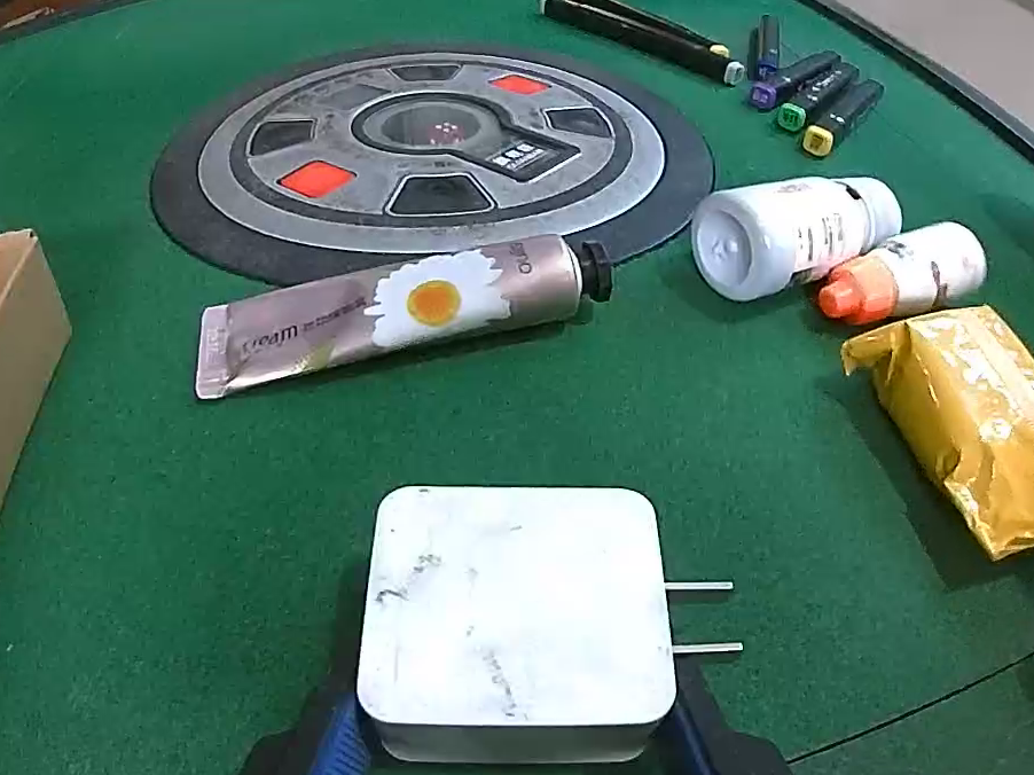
To crop the white charger out of this picture while leaving the yellow packet at (979, 420) in, which edge, left or right, should the crop come from?
Left.
Turn the image upside down: which of the cream tube or the white charger would now appear higher?
The white charger.
Would the white charger need a longer hook than the cream tube to pull it in to the camera?
No.
If this photo were flipped vertically, top to bottom, would the white charger be on the left or right side of the yellow packet at (979, 420)?
Left.
